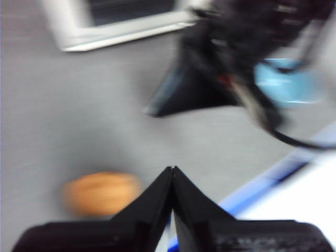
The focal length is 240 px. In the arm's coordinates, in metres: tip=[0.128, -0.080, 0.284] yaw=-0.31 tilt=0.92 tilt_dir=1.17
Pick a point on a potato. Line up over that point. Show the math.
Potato: pixel (102, 193)
Going straight down, the gripper lands at: (151, 244)
Gap right in the picture ≈ -0.076 m
Gap up in the picture ≈ 0.063 m
Picture right, in the arm's axes = (cos(yaw), sin(yaw)) = (cos(-0.31), sin(-0.31)) = (0.952, -0.305)
Picture up, in the arm's axes = (-sin(yaw), cos(yaw)) = (0.305, 0.952)
Move = gap right × picture right + gap up × picture up = -0.076 × (0.952, -0.305) + 0.063 × (0.305, 0.952) = (-0.053, 0.083) m
New position = tip + move = (0.128, -0.080) + (-0.053, 0.083) = (0.075, 0.003) m
Distance to move = √((-0.053)² + 0.083²) = 0.098 m
Lined up before the move (within 0.02 m)? 0.098 ≥ 0.02, so no
